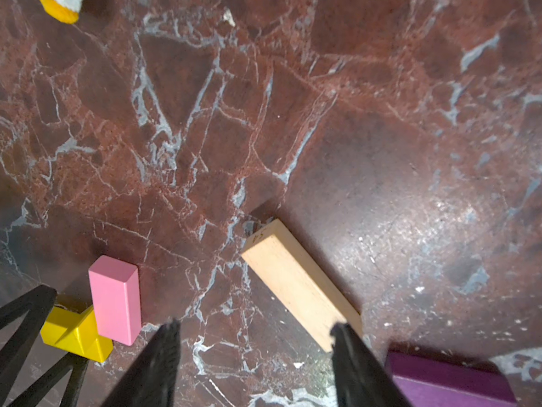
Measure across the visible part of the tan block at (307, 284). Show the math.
True span ≈ 2.9 cm
Edges: (283, 305), (324, 271)
Span in pixels = √((324 − 283)² + (305 − 271)²) = 53 px
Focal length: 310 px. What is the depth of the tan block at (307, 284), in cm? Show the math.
Depth = focal length × true span / span in pixels = 310 × 2.9 / 53 = 17.0 cm
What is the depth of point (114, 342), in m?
0.26
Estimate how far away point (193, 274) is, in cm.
20.3
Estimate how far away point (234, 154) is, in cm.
16.2
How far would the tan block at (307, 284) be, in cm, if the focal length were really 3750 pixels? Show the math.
Depth = focal length × true span / span in pixels = 3750 × 2.9 / 53 = 205.2 cm
